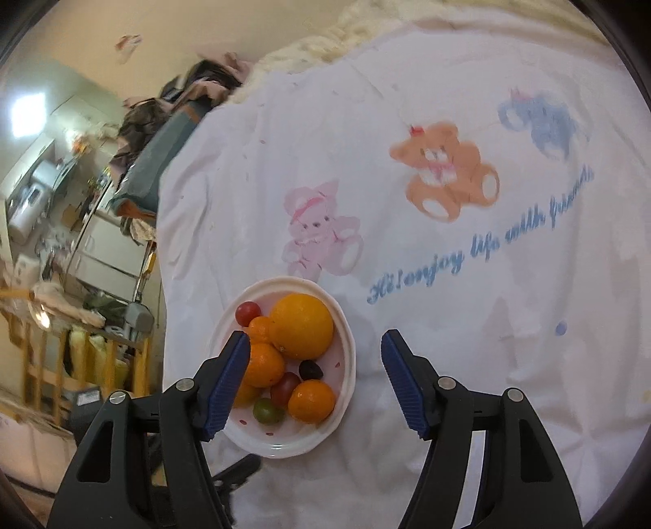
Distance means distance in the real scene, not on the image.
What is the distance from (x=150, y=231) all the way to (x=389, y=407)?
2.894 feet

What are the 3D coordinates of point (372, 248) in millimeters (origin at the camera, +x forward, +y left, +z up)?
(245, -57, 22)

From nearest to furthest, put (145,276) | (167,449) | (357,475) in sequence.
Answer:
(167,449), (357,475), (145,276)

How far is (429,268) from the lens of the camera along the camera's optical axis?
8.01 inches

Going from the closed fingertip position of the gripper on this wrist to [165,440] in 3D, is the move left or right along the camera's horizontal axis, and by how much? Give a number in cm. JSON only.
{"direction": "left", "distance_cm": 4.1}

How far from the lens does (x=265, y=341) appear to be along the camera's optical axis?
9.70 inches

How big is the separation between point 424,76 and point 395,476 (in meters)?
0.514

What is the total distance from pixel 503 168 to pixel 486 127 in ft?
0.217

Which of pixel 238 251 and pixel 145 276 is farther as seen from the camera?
pixel 145 276

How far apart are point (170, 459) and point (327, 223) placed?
0.907 ft

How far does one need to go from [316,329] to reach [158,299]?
1.949 metres

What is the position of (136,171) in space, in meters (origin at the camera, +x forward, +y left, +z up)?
(0.434, 0.410, 0.229)

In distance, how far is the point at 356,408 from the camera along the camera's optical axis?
193 millimetres

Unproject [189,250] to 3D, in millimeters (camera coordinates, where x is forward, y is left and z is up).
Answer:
(424, 233, 39)

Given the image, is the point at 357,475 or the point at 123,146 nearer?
the point at 357,475

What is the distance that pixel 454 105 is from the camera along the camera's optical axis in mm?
238

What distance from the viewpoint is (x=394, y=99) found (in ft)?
0.993

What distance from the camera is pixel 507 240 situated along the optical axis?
6.61 inches

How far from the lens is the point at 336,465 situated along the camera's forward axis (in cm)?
17.9

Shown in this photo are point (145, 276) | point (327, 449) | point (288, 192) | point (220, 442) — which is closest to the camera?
point (327, 449)

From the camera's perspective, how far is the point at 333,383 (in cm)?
22.0

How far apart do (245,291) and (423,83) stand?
0.405 meters

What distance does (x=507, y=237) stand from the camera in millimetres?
168

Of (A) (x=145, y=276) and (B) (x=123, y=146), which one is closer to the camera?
(B) (x=123, y=146)

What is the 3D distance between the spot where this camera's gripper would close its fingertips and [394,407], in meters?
0.106

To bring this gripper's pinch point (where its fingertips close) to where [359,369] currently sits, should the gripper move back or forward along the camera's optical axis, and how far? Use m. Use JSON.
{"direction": "forward", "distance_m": 0.079}

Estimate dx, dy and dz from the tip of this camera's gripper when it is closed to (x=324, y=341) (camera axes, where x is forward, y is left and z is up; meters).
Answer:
(0.090, -0.006, -0.026)
